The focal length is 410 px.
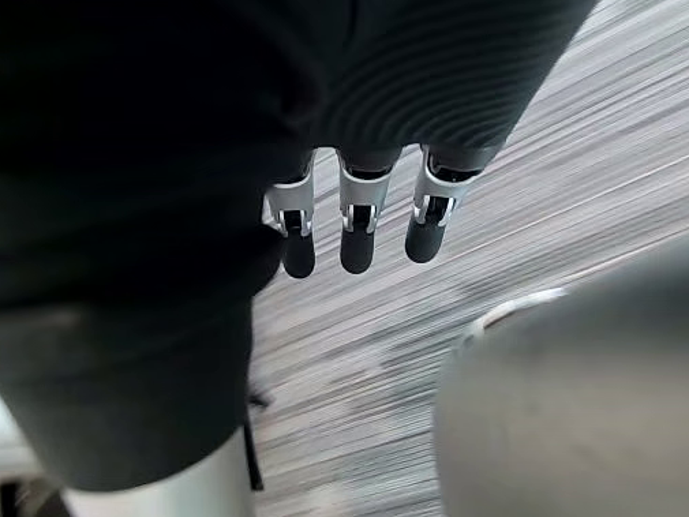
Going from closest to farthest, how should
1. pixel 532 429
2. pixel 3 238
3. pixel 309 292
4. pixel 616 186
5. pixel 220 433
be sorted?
1. pixel 3 238
2. pixel 220 433
3. pixel 532 429
4. pixel 616 186
5. pixel 309 292

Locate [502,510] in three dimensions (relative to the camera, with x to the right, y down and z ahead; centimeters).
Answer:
(5.1, 8.1, 12.9)

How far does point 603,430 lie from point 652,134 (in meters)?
0.58

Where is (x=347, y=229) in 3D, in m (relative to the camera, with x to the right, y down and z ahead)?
(0.001, -0.012, 0.180)

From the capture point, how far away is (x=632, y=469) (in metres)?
0.12

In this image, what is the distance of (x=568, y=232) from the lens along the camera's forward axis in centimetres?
56.5

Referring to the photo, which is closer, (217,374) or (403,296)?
(217,374)

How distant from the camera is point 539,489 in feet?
0.41

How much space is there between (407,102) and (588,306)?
0.283 ft

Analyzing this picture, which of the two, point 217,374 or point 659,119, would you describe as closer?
point 217,374

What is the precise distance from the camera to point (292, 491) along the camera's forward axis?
2.072ft

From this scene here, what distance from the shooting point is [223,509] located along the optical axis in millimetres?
64

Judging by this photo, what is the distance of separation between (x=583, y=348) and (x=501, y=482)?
0.05 m

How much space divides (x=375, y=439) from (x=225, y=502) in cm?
59.2

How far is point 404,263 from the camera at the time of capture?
0.65 metres

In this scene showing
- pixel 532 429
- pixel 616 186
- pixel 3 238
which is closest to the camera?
pixel 3 238

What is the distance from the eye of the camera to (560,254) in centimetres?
56.1

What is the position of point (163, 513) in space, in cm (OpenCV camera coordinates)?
(-2.8, 3.9, 5.9)

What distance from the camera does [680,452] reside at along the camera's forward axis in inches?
4.39

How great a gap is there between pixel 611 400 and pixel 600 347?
1.7 cm

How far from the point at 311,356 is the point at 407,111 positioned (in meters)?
0.64

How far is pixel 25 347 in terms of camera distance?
0.151ft

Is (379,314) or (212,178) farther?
(379,314)
